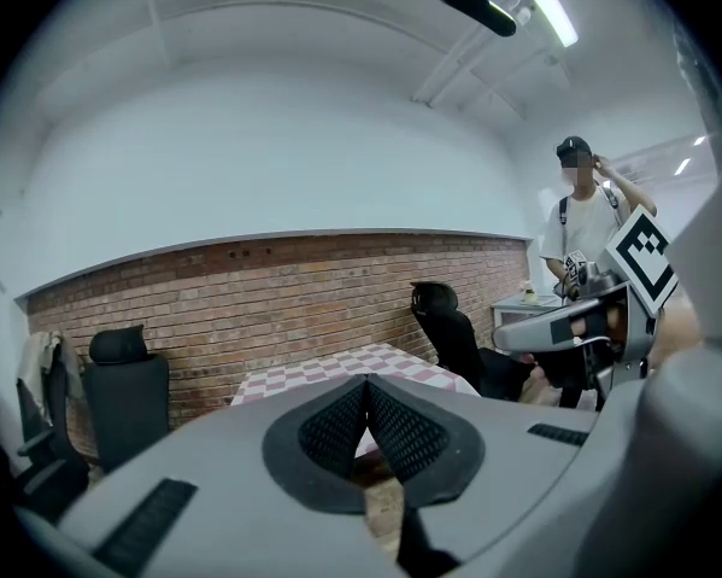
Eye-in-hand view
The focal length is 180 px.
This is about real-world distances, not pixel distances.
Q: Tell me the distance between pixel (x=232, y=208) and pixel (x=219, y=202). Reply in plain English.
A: 7.3 centimeters
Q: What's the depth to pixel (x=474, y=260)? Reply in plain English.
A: Maybe 150.7 centimeters.
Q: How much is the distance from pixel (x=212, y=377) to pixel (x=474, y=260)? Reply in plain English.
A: About 210.7 centimeters.
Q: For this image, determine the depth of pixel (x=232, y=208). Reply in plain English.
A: Depth: 72.1 centimeters.
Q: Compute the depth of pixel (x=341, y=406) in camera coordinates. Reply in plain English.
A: 7.5 centimeters from the camera.
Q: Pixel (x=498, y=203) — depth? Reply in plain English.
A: Roughly 156.1 centimeters from the viewpoint.
